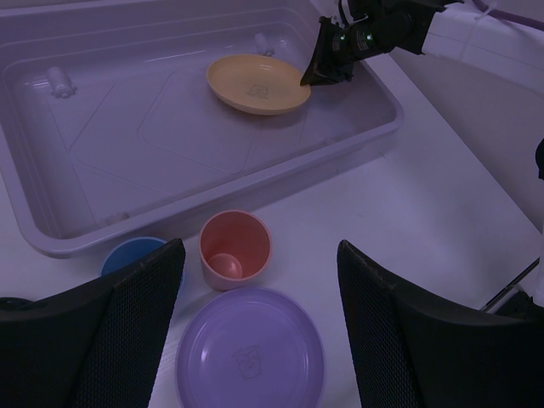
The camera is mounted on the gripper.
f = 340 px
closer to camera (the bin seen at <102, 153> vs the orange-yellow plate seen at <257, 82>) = the bin
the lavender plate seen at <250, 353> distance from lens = 45.4 centimetres
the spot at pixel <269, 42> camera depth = 73.6 centimetres
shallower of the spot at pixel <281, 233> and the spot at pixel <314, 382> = the spot at pixel <314, 382>
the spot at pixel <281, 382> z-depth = 44.8 centimetres
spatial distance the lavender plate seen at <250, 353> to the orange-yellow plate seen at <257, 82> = 49.5 centimetres
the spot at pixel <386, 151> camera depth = 68.9 centimetres
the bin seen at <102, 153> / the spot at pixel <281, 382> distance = 43.6 centimetres
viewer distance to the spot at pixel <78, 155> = 51.4 centimetres
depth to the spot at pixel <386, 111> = 60.3 centimetres
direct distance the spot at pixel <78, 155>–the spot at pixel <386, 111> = 52.3 centimetres
